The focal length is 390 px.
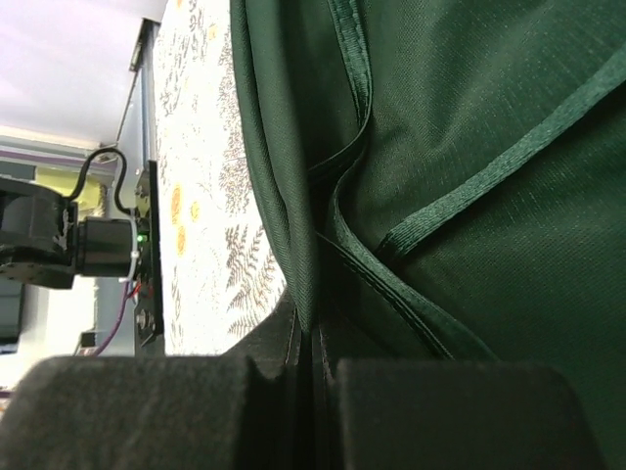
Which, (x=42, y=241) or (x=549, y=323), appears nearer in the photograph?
(x=549, y=323)

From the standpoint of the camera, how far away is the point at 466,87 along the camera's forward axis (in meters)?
0.109

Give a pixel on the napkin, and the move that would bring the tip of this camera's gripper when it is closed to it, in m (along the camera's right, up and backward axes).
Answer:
(489, 117), offset (0.049, 0.052, 0.046)

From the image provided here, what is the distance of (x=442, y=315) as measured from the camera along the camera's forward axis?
0.353ft

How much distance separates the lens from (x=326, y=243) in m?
0.141

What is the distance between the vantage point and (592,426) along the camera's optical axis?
0.078 metres

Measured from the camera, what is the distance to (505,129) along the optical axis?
0.100 m

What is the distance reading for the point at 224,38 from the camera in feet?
0.901

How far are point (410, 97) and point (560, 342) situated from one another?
0.083 meters

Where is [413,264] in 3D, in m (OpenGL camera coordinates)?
(0.031, -0.008, -0.120)

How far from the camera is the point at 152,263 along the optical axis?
389mm

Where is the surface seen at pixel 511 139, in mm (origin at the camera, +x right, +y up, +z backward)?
(51, 26, -98)

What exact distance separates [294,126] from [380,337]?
7.3 cm

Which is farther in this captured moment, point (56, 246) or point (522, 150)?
point (56, 246)

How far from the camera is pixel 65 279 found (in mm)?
358

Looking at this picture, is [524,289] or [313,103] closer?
[524,289]

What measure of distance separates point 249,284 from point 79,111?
1.918ft

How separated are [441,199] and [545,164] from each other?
0.095 ft
